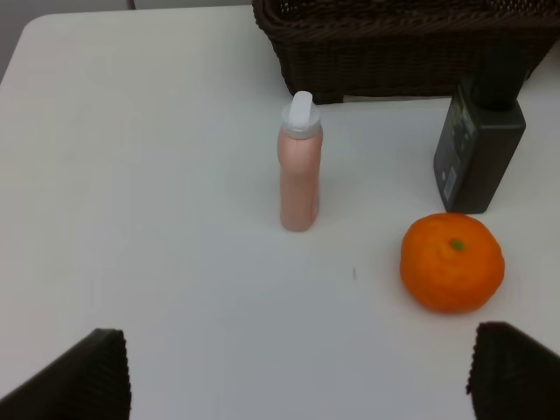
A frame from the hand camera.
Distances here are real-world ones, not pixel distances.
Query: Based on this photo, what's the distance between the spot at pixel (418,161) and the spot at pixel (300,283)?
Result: 166 mm
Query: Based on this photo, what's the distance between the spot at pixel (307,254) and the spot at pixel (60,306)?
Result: 188 mm
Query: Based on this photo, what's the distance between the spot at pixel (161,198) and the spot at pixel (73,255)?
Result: 84 mm
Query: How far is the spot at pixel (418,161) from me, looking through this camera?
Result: 480 mm
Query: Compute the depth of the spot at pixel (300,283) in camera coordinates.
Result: 405 mm
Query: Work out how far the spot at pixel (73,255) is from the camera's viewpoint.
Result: 420 mm
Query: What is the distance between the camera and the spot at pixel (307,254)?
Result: 421 mm
